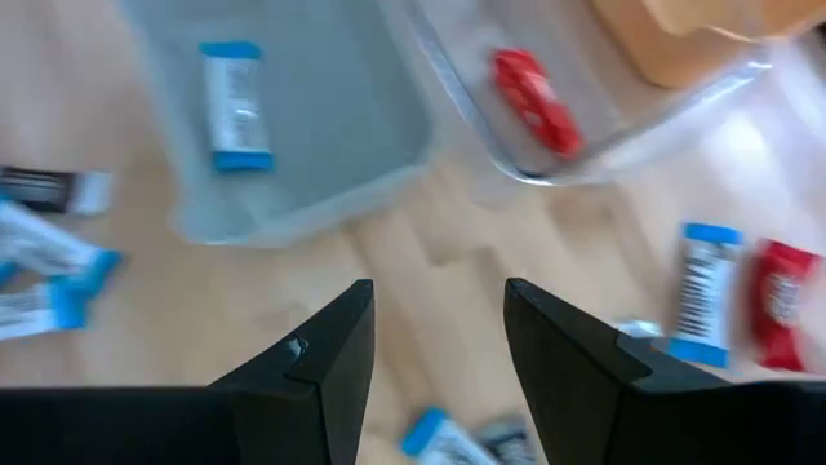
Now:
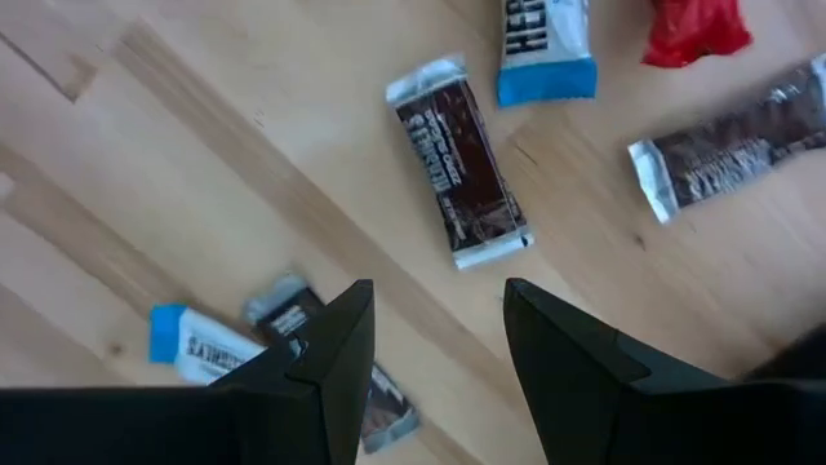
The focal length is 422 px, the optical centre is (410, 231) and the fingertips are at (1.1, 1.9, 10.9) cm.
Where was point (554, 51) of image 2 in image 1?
[708, 339]
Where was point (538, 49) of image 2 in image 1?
[701, 336]
